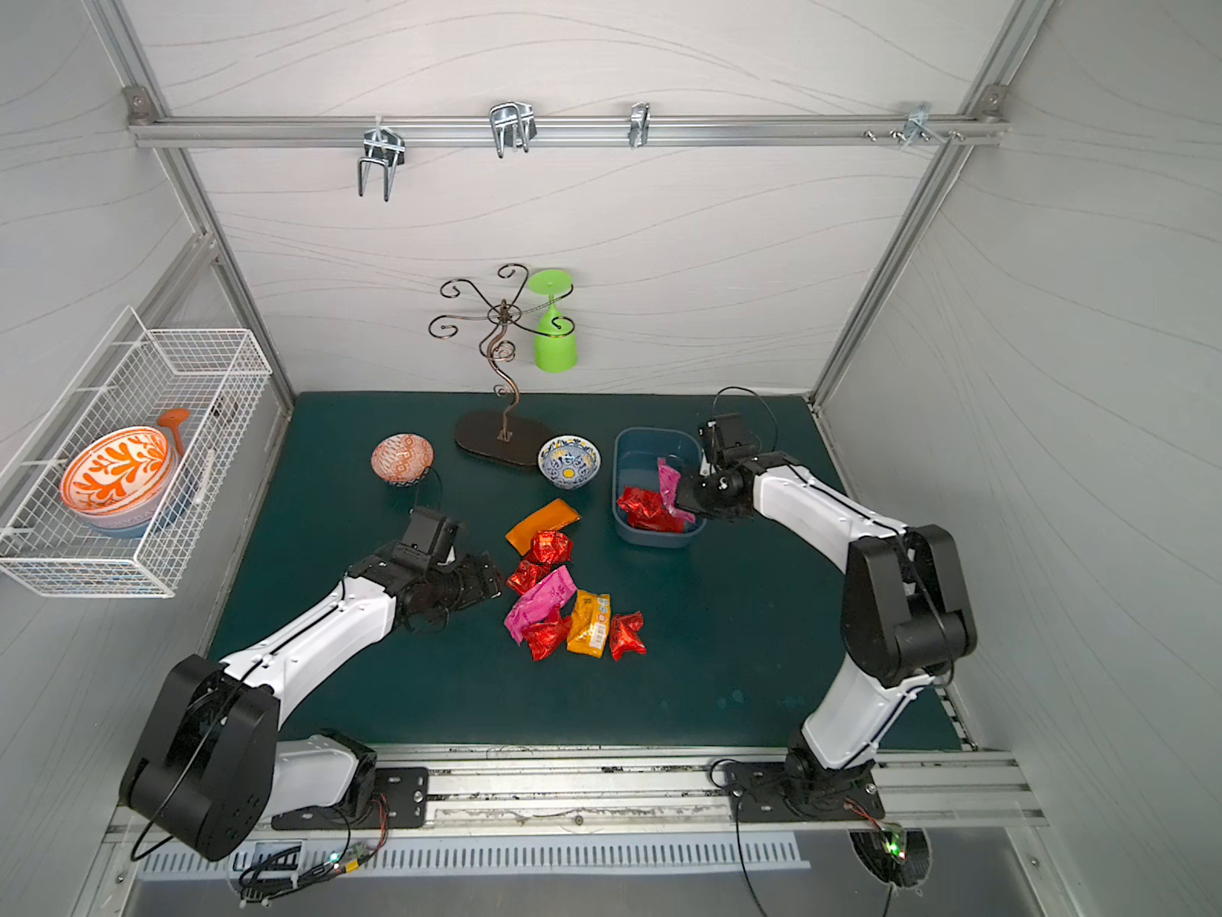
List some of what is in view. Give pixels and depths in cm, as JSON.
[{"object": "red tea bag", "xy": [527, 572], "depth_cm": 94.1}, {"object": "yellow tea bag", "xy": [589, 622], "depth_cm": 87.9}, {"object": "large pink tea bag", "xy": [554, 591], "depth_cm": 90.7}, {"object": "red orange tea bag", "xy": [549, 545], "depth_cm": 96.8}, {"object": "red tea bag", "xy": [547, 636], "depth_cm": 86.7}, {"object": "red tea bag", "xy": [628, 632], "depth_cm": 86.9}]
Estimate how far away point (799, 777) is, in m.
0.668
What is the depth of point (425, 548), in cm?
68.7
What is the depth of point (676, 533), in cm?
100.6
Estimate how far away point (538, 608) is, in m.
0.889
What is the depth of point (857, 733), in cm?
59.0
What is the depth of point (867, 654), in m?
0.518
